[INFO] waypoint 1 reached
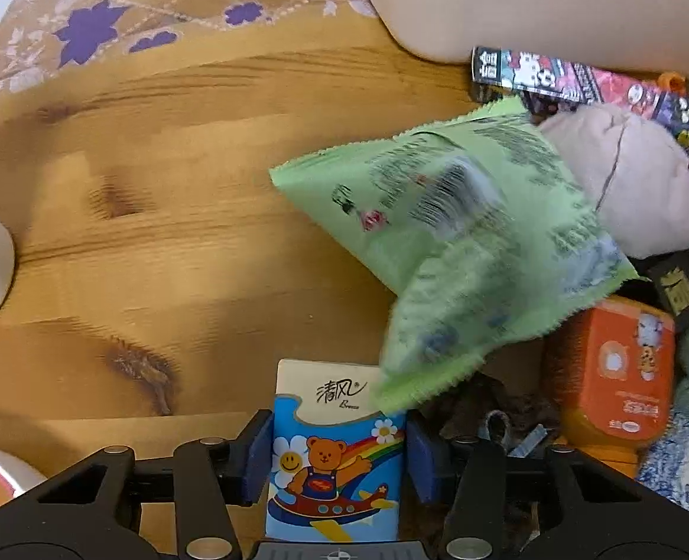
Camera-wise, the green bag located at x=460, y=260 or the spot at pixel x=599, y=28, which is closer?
green bag located at x=460, y=260

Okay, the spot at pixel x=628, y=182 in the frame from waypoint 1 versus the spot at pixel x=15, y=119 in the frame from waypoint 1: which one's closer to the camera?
spot at pixel x=628, y=182 in the frame from waypoint 1

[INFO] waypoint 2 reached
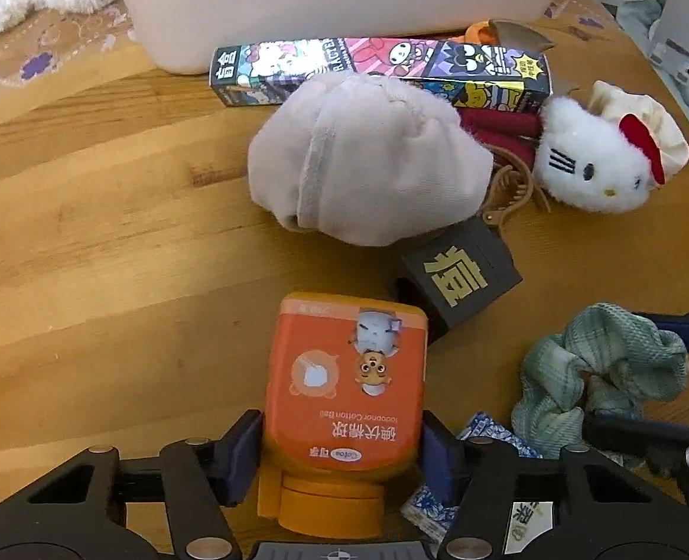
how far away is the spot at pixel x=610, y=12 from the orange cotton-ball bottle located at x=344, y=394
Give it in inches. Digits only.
25.8

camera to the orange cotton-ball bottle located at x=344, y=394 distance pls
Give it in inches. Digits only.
5.1

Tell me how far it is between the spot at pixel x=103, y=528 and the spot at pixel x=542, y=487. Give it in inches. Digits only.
3.5

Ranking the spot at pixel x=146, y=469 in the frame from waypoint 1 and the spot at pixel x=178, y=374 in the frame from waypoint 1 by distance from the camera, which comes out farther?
spot at pixel x=178, y=374 in the frame from waypoint 1

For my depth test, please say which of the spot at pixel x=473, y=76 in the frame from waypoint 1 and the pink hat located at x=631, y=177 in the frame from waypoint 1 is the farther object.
spot at pixel x=473, y=76 in the frame from waypoint 1

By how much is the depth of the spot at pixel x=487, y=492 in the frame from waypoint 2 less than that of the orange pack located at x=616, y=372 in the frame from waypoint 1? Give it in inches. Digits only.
3.3

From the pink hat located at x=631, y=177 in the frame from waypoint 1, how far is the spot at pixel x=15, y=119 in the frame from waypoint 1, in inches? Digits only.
15.1

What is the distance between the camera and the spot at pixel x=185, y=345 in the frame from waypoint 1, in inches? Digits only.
7.7

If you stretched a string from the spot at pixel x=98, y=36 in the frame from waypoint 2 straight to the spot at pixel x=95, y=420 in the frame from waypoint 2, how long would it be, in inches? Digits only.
10.6

